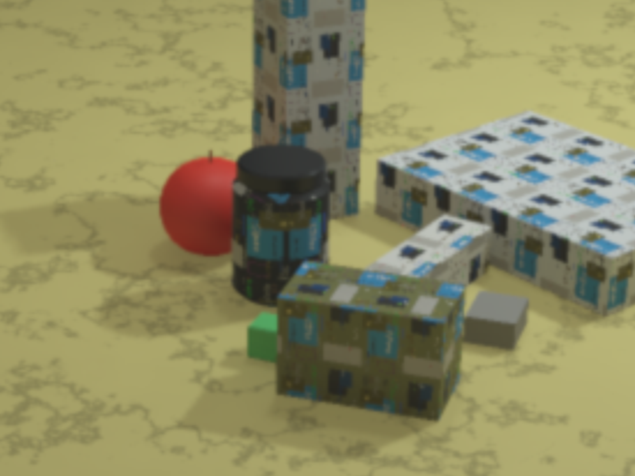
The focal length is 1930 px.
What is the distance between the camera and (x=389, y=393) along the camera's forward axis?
1321 millimetres

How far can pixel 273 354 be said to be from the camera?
1388 mm

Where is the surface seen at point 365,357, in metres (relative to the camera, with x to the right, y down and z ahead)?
(0.033, 0.081, 1.315)

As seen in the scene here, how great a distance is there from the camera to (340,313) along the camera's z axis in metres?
1.31

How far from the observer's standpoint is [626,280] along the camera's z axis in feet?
4.84

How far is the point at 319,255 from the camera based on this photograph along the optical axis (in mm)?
1468

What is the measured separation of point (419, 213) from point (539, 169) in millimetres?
107

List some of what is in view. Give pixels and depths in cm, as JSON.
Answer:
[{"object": "block", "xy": [495, 320], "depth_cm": 141.5}, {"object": "box", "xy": [370, 340], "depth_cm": 130.9}]

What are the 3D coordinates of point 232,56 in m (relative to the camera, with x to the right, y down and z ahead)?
(-0.089, -0.189, 2.016)

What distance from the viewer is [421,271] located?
1447 mm

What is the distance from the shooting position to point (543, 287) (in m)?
1.51

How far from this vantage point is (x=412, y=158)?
5.340 ft

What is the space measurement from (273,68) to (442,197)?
17.4cm
